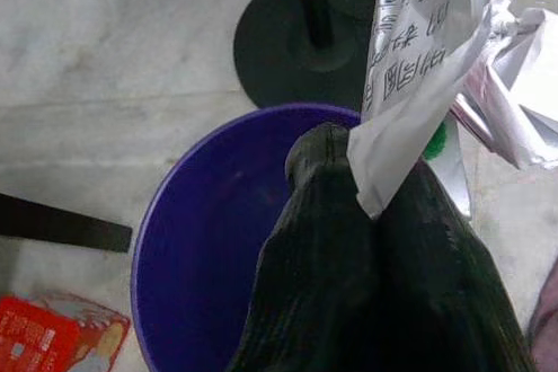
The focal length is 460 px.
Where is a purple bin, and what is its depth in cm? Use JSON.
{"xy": [201, 230], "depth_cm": 43.7}
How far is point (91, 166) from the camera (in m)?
0.70
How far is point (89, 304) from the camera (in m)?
0.60
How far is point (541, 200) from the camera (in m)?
0.61
